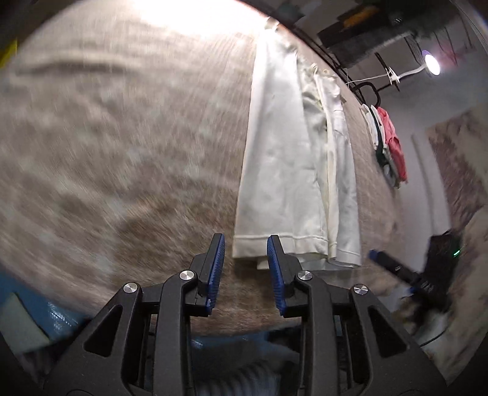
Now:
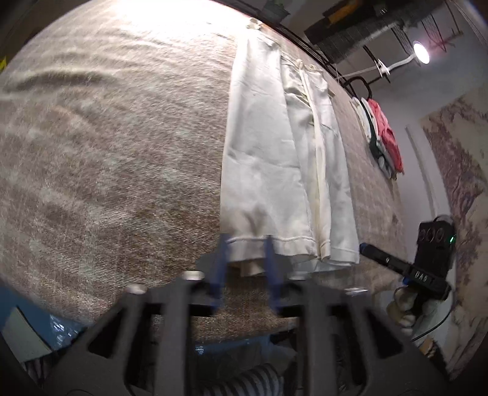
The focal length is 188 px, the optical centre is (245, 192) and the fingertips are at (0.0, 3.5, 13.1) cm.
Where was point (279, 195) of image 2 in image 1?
[294, 195]
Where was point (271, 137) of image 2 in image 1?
[288, 139]
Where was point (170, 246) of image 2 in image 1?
[190, 241]
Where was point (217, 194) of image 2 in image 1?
[236, 192]
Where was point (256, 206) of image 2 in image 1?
[273, 205]
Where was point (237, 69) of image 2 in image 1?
[257, 71]
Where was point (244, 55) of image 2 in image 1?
[264, 57]
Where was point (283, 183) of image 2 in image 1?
[298, 184]
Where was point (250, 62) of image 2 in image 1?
[269, 65]
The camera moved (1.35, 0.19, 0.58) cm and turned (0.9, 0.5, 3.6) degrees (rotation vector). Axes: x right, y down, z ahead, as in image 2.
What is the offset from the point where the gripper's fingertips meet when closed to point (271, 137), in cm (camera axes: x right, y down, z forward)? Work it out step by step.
In image 1: (288, 139)
Lens distortion: too large to triangulate
Depth by eye: about 18.7 cm
Right of the camera: about 2.7 cm
Down from the camera: about -5.7 cm
From the fingertips = (right, down, depth) - fingertips = (2.7, -5.7, 18.7) - (0.0, 3.5, 13.1) = (2.7, -9.2, 5.6) cm
If I closed now, would that point be between the fingertips? no
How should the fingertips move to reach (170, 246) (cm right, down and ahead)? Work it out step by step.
In image 1: (190, 241)
Lens distortion: too large to triangulate
Depth by eye: about 11.3 cm
Right of the camera: about -4.9 cm
Down from the camera: about 3.5 cm
From the fingertips = (right, down, depth) - fingertips = (-4.9, 3.5, 11.3) - (0.0, 3.5, 13.1) = (-4.9, 0.0, -1.8) cm
If I closed now, would that point be between the fingertips? maybe
